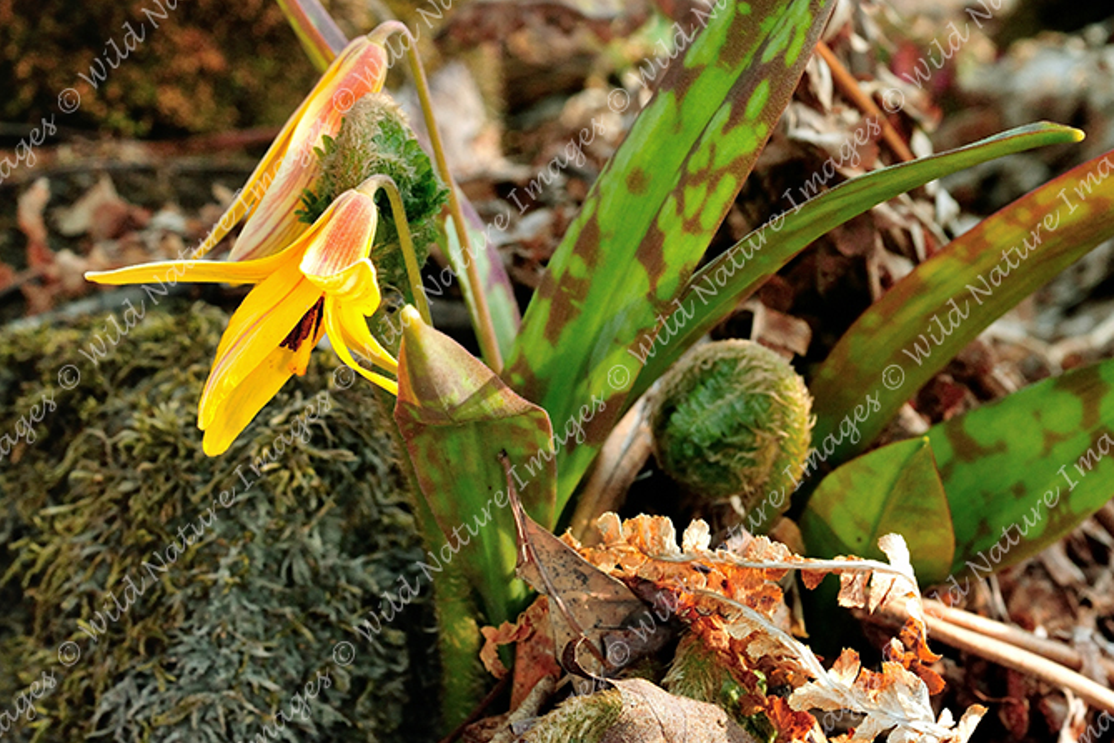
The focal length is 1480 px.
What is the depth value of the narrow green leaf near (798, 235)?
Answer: about 20.0 centimetres
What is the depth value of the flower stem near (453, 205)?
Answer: about 21.7 centimetres
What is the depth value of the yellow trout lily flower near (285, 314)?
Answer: about 18.3 centimetres
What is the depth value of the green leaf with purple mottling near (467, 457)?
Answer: about 19.3 centimetres
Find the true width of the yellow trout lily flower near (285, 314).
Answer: about 3.0 centimetres
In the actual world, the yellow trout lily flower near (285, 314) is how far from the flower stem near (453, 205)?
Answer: about 4.3 centimetres
